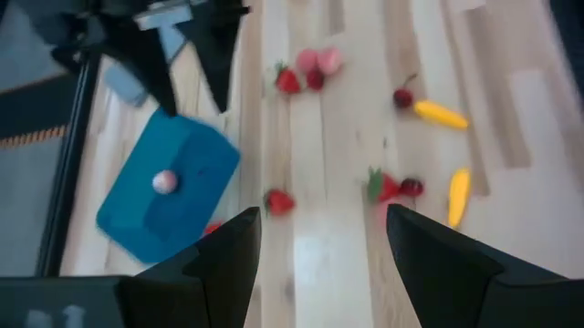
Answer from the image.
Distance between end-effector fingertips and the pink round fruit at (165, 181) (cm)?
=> 36.8
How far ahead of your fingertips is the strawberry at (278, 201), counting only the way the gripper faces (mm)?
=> 227
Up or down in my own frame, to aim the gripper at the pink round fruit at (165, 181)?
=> down
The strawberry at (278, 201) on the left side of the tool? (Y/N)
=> Y
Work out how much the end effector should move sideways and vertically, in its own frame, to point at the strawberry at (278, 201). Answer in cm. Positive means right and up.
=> [-3.1, -10.7]
